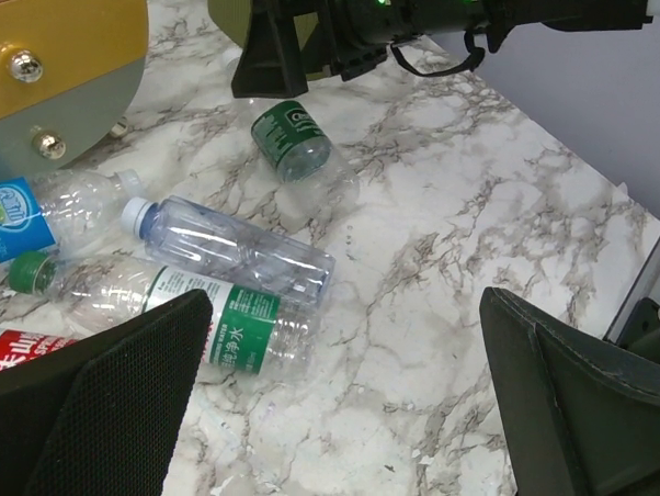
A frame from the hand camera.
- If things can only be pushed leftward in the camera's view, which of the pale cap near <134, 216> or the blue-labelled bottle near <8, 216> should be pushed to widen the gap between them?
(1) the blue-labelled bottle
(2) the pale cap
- 1
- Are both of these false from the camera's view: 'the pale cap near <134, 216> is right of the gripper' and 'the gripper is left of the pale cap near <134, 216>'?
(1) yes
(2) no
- 1
